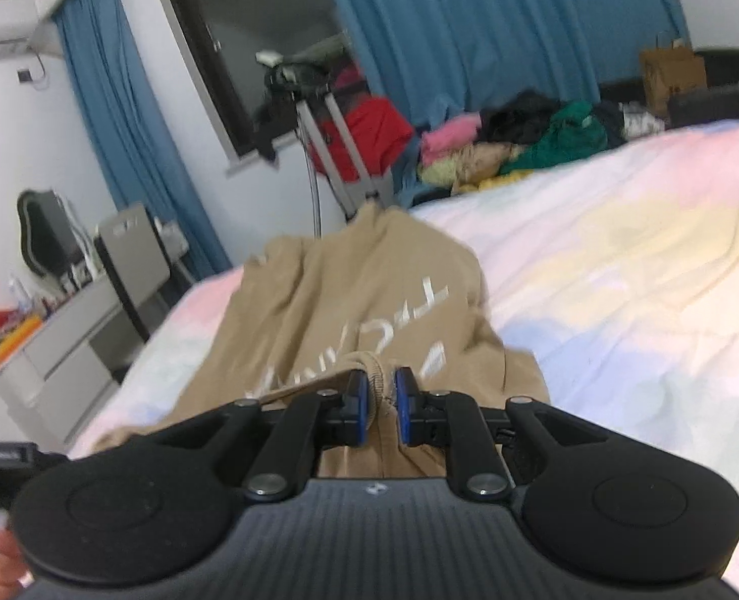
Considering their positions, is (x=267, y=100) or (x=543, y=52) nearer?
(x=543, y=52)

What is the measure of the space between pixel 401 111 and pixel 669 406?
143.9 cm

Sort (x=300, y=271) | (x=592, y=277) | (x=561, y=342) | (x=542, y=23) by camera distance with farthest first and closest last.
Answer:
(x=542, y=23) > (x=300, y=271) > (x=592, y=277) > (x=561, y=342)

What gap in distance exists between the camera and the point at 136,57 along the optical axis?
1.313 metres

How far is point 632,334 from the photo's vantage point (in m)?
0.230

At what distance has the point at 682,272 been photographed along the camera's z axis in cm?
24.6

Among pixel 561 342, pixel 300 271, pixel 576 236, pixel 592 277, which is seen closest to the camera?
pixel 561 342

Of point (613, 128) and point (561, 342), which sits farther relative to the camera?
point (613, 128)

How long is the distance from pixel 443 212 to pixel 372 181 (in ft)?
2.560

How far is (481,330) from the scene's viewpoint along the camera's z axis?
0.728 feet

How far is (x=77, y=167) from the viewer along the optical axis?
4.660 feet

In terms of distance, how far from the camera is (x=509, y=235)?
0.415 m

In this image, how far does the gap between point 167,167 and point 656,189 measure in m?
1.909

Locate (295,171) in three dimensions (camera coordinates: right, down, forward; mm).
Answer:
(-341, -588, 1632)

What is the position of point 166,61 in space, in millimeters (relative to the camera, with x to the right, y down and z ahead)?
(-1014, -1165, 1381)

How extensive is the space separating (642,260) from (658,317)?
8.4cm

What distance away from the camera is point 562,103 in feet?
3.677

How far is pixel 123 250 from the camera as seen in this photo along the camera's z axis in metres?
1.159

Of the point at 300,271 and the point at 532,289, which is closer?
the point at 532,289

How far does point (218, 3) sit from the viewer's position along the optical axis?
4.318ft

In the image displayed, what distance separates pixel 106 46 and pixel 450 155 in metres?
1.801

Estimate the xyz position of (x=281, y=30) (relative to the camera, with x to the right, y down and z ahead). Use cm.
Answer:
(-42.1, -125.9, 139.9)

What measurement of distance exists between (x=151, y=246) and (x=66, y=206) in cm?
63.6
